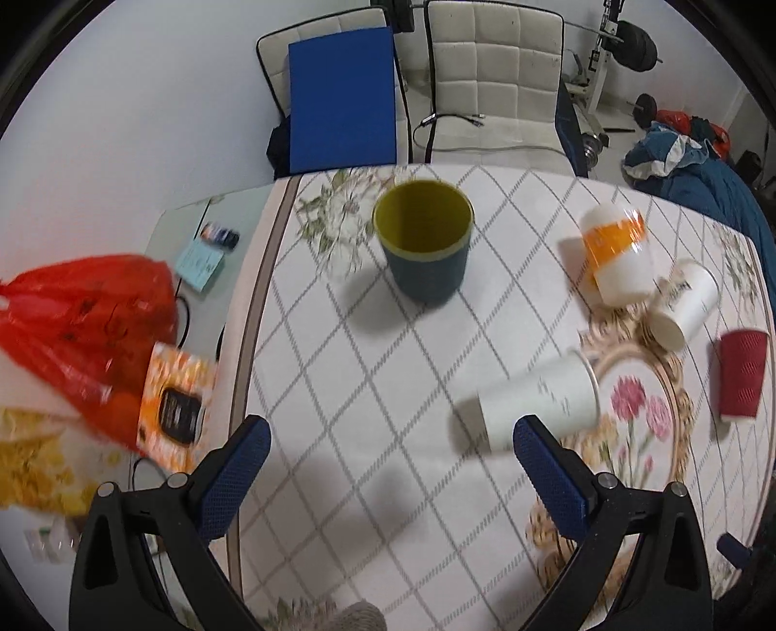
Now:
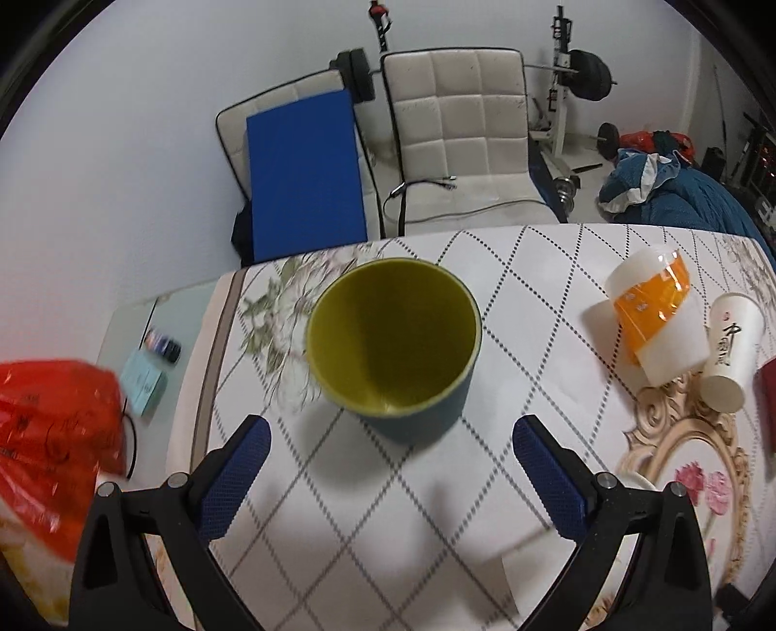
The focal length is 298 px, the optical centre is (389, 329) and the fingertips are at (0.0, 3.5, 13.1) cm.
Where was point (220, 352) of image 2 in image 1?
[277, 239]
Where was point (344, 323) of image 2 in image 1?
[387, 218]
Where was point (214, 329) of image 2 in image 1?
[272, 222]
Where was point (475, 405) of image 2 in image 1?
[470, 286]
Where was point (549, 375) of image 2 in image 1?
[525, 277]
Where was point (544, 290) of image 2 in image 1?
[534, 219]
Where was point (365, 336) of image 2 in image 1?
[402, 223]
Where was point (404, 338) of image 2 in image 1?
[426, 230]
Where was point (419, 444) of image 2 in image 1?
[428, 305]
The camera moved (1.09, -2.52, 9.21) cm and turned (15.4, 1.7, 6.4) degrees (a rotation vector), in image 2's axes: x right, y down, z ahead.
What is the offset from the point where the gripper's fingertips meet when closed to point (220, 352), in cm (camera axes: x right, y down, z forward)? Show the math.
Same point in image 1: (277, 239)
Lens distortion: too large to triangulate
Depth by eye: about 25.7 cm
Right of the camera: about -16.5 cm
Down from the camera: about 2.2 cm
From the fingertips = (right, down, depth) - fingertips = (-16.5, 2.2, 25.7) - (0.0, 3.5, 13.1) = (-16.5, -1.3, 12.6) cm
Between the fingers? no
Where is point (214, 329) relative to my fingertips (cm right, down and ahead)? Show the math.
Same point in image 1: (272, 222)
Lens distortion: too large to triangulate
Depth by eye: about 27.4 cm
Right of the camera: about -18.3 cm
Down from the camera: about 0.0 cm
From the fingertips = (right, down, depth) - fingertips = (-18.3, 0.0, 27.4) - (0.0, 3.5, 13.1) = (-18.3, -3.5, 14.3) cm
Between the fingers? no
